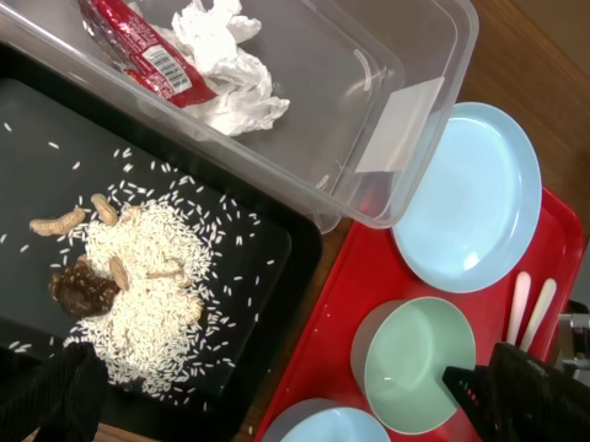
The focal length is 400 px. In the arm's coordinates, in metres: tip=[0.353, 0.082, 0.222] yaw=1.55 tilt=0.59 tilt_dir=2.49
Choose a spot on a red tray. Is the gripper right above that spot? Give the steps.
Red tray: at (374, 280)
Going straight down, the gripper lands at: (186, 268)
Error right in the picture: about 0.172 m
Error up in the picture: about -0.016 m
Picture right, in the arm's axes = (cos(yaw), sin(yaw)) = (cos(1.55), sin(1.55)) = (0.021, 1.000)
Picture up, in the arm's axes = (-sin(yaw), cos(yaw)) = (-1.000, 0.021)
Move = error right * picture right + error up * picture up = 0.172 * (0.021, 1.000) + (-0.016) * (-1.000, 0.021) = (0.020, 0.172) m
New position = tip + move = (0.353, 0.082) + (0.020, 0.172) = (0.373, 0.254) m
Distance to move = sqrt(0.020^2 + 0.172^2) = 0.173 m
Lined up (within 0.02 m)? 0.173 >= 0.02, so no
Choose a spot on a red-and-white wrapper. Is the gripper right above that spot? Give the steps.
Red-and-white wrapper: at (150, 60)
Going straight down, the gripper lands at: (186, 268)
Error right in the picture: about -0.030 m
Error up in the picture: about 0.135 m
Picture right, in the arm's axes = (cos(yaw), sin(yaw)) = (cos(1.55), sin(1.55)) = (0.021, 1.000)
Picture up, in the arm's axes = (-sin(yaw), cos(yaw)) = (-1.000, 0.021)
Move = error right * picture right + error up * picture up = -0.030 * (0.021, 1.000) + 0.135 * (-1.000, 0.021) = (-0.136, -0.027) m
New position = tip + move = (0.353, 0.082) + (-0.136, -0.027) = (0.217, 0.055) m
Distance to move = sqrt((-0.136)^2 + (-0.027)^2) = 0.139 m
Lined up (within 0.02 m)? 0.139 >= 0.02, so no
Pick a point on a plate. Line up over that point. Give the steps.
Plate: at (464, 228)
Going straight down, the gripper lands at: (186, 268)
Error right in the picture: about 0.277 m
Error up in the picture: about 0.033 m
Picture right, in the arm's axes = (cos(yaw), sin(yaw)) = (cos(1.55), sin(1.55)) = (0.021, 1.000)
Picture up, in the arm's axes = (-sin(yaw), cos(yaw)) = (-1.000, 0.021)
Move = error right * picture right + error up * picture up = 0.277 * (0.021, 1.000) + 0.033 * (-1.000, 0.021) = (-0.027, 0.278) m
New position = tip + move = (0.353, 0.082) + (-0.027, 0.278) = (0.326, 0.360) m
Distance to move = sqrt((-0.027)^2 + 0.278^2) = 0.279 m
Lined up before moving (within 0.02 m)? 0.279 >= 0.02, so no
